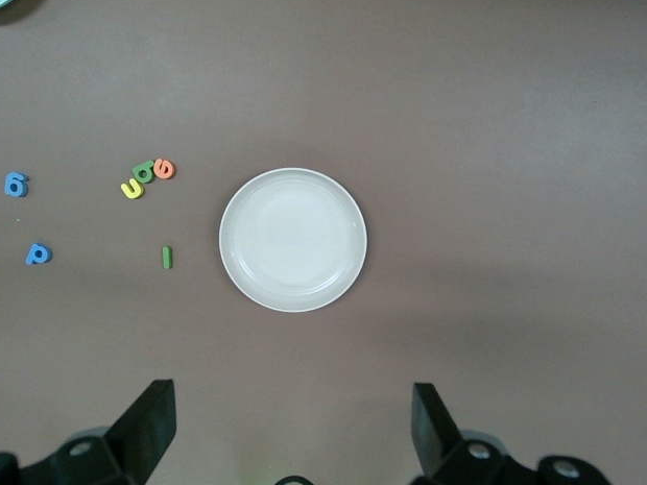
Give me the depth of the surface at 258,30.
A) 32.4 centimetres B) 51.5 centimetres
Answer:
B) 51.5 centimetres
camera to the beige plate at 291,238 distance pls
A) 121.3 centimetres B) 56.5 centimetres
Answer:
B) 56.5 centimetres
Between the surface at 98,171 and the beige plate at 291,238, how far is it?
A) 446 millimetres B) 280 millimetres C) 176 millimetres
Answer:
B) 280 millimetres
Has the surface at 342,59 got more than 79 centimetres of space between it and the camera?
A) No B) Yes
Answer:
A) No
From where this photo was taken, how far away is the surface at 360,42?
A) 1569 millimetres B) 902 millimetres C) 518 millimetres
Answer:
C) 518 millimetres
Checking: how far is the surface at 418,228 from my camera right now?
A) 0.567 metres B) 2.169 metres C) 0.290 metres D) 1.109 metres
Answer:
A) 0.567 metres
